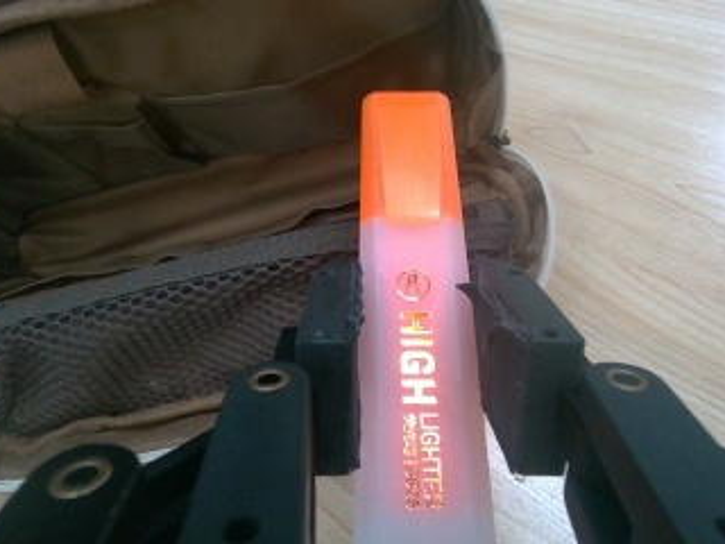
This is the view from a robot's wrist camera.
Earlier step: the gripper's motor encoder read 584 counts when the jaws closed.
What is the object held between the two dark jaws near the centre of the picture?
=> It is a highlighter pen with an orange cap.
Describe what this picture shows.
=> A gripper with dark jaws holds an orange-capped highlighter in front of an open brown case with a mesh pocket, on a light wood-grain surface.
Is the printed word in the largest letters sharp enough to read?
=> Yes, the largest printed letters are clear enough to read.
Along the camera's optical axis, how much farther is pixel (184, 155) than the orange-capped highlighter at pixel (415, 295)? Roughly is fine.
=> 0.11 m
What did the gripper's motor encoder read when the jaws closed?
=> It read 584 counts.
